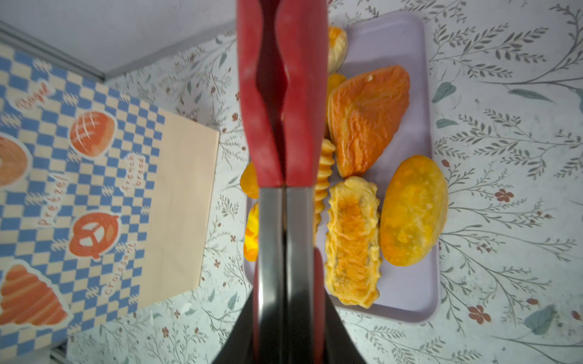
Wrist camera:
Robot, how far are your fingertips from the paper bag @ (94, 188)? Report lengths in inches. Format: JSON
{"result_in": 11.4}
